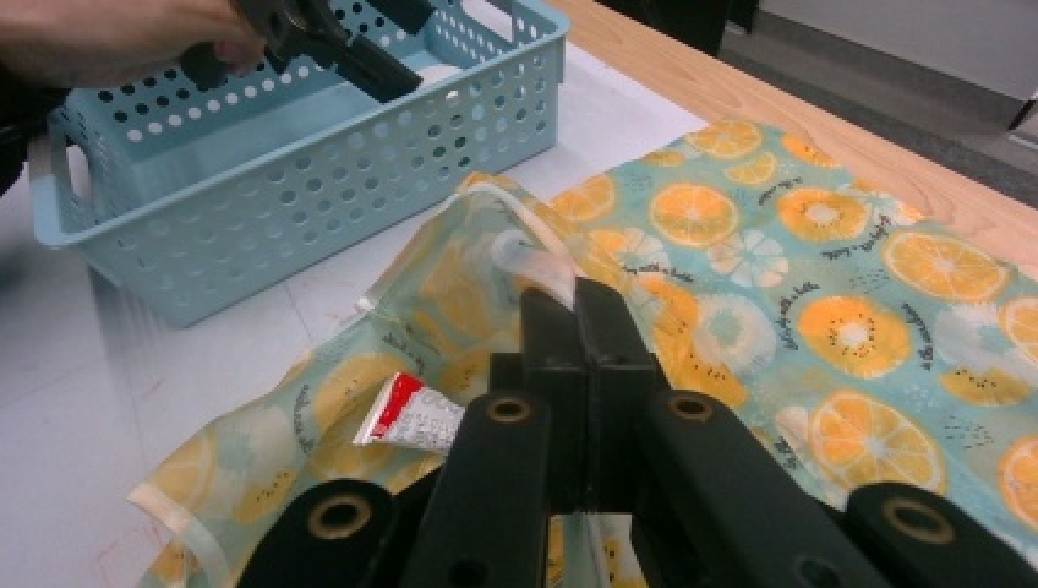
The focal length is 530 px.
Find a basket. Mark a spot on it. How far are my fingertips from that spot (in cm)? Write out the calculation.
Where the fingertips would meet: at (560, 324), depth ~ 11.2 cm
Basket: at (260, 170), depth ~ 26.0 cm
Ahead = object depth - fingertip depth = 26.0 - 11.2 = 14.8 cm
Right of the fingertips ~ -13.5 cm
Down from the fingertips ~ -6.7 cm
Total distance = sqrt(ahead**2 + right**2 + down**2) = sqrt(14.8**2 + (-13.5)**2 + (-6.7)**2) = 21.1 cm
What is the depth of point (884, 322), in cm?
25.5
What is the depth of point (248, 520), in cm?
20.3
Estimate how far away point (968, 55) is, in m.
1.291
